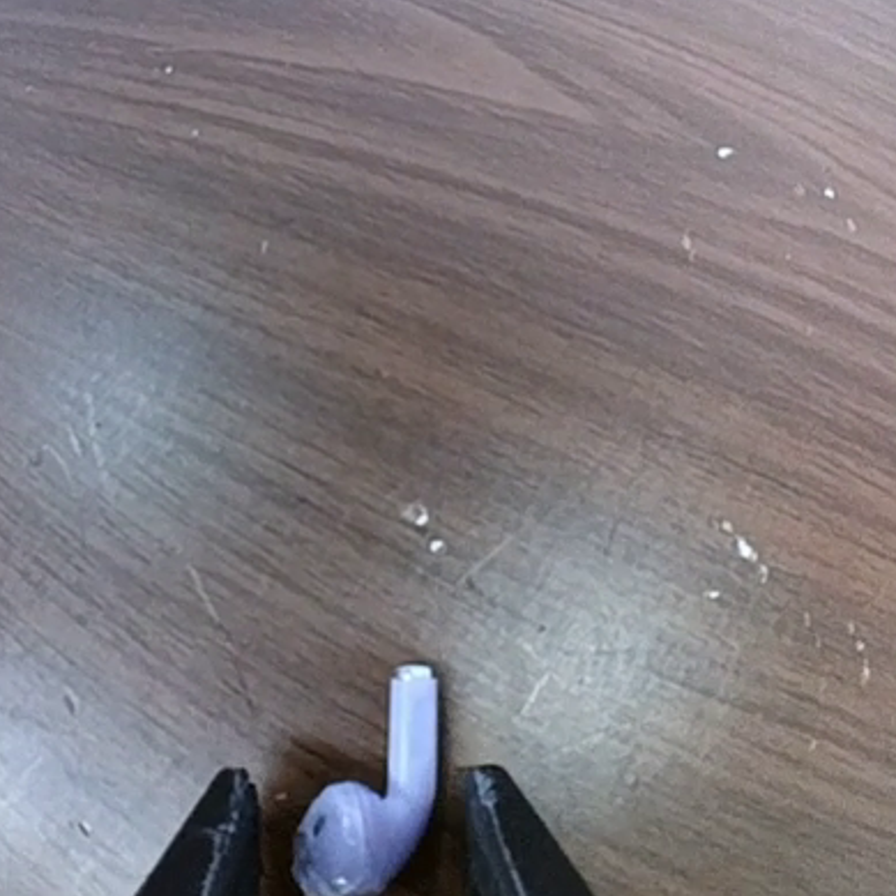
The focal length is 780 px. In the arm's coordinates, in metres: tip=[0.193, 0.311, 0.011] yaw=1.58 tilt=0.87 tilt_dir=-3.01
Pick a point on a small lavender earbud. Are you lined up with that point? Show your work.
Small lavender earbud: pixel (360, 837)
Where the gripper would land if lowered vertically: (360, 807)
Error right in the picture ≈ 0.001 m
Error up in the picture ≈ -0.003 m
Picture right, in the arm's axes = (cos(yaw), sin(yaw)) = (cos(1.58), sin(1.58)) = (-0.009, 1.000)
Picture up, in the arm's axes = (-sin(yaw), cos(yaw)) = (-1.000, -0.009)
Move = error right · picture right + error up · picture up = 0.001 · (-0.009, 1.000) + (-0.003) · (-1.000, -0.009) = (0.003, 0.001) m
Goal = tip + move = (0.193, 0.311) + (0.003, 0.001) = (0.196, 0.312) m
Length of the move = √(0.003² + 0.001²) = 0.003 m
Lined up (within 0.02 m)? 0.003 < 0.02, so yes
